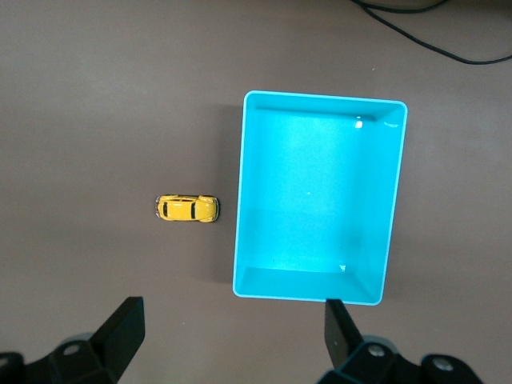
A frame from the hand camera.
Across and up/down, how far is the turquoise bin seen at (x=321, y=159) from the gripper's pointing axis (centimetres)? Right: 12.9 centimetres / up: 7.4 centimetres.
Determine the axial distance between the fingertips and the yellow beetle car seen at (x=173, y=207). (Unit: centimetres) 38.2 centimetres.
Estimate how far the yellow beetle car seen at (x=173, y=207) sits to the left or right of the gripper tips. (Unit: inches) Left: 5.3 inches.
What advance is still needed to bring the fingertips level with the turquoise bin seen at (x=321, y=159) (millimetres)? 408 millimetres.
